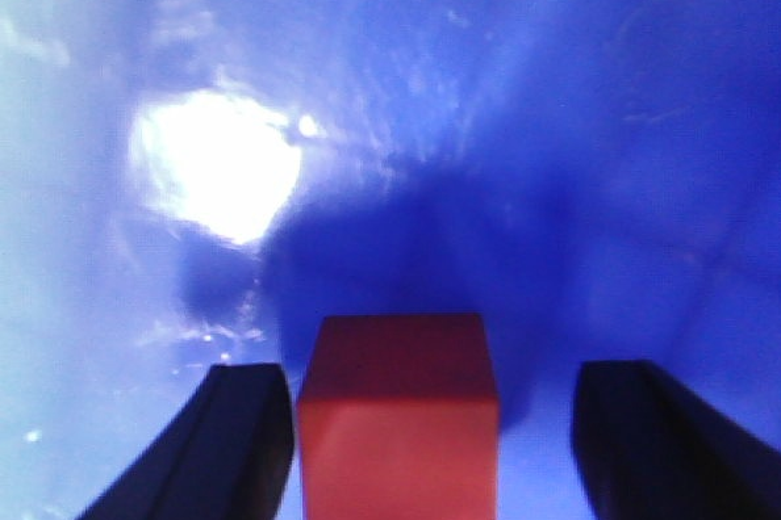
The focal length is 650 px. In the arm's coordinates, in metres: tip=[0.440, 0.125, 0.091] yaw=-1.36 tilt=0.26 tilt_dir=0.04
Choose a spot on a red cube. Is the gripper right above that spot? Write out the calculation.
Red cube: pixel (399, 453)
Going straight down, the gripper lands at: (420, 396)
Offset right in the picture: about -0.004 m
Offset up in the picture: about -0.009 m
Picture right, in the arm's axes = (cos(yaw), sin(yaw)) = (cos(-1.36), sin(-1.36)) = (0.209, -0.978)
Picture up, in the arm's axes = (-sin(yaw), cos(yaw)) = (0.978, 0.209)
Move = offset right * picture right + offset up * picture up = -0.004 * (0.209, -0.978) + (-0.009) * (0.978, 0.209) = (-0.010, 0.002) m
New position = tip + move = (0.440, 0.125) + (-0.010, 0.002) = (0.430, 0.127) m
Distance to move = sqrt((-0.010)^2 + 0.002^2) = 0.010 m
Lined up (within 0.02 m)? 0.010 < 0.02, so yes
